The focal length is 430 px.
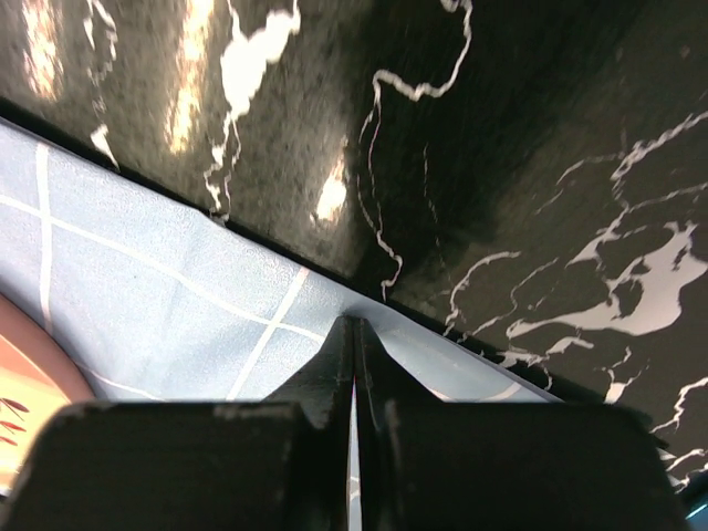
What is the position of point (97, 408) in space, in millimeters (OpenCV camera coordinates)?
(-21, 11, 34)

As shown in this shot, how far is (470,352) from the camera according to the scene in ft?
0.49

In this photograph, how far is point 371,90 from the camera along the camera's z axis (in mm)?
103

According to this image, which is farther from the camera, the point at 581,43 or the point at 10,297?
the point at 10,297

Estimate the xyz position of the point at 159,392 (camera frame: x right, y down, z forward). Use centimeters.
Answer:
(-9.0, 5.5, 19.4)

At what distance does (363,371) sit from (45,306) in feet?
0.48

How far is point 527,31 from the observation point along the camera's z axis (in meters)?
0.09

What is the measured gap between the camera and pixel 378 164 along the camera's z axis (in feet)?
0.37

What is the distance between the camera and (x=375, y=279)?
0.14 meters

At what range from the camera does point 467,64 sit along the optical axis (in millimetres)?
96

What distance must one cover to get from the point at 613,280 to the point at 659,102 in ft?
0.16

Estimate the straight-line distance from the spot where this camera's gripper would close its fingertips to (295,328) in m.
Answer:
0.02

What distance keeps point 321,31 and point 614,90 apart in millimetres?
66

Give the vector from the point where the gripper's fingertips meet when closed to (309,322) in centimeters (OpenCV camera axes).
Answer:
(-1.5, -0.1, 0.3)

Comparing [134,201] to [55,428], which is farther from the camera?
[134,201]

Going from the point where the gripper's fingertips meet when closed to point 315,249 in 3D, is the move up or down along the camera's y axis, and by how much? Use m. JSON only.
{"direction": "up", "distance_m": 0.026}

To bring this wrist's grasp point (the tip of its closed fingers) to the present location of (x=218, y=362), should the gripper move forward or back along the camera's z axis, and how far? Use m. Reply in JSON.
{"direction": "forward", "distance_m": 0.025}

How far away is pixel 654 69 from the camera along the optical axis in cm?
9.1

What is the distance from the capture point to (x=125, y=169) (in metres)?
0.13

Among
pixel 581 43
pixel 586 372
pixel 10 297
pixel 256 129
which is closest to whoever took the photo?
pixel 581 43

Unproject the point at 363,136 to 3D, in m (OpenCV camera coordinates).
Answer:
(0.001, -0.034, 0.110)

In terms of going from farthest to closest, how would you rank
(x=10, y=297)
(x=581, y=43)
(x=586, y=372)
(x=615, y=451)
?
(x=10, y=297) > (x=586, y=372) > (x=581, y=43) > (x=615, y=451)

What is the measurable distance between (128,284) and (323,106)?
0.10m

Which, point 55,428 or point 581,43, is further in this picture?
point 581,43

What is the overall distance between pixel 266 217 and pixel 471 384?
94mm

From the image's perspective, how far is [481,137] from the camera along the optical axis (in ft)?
0.34

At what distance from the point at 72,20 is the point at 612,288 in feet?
0.52
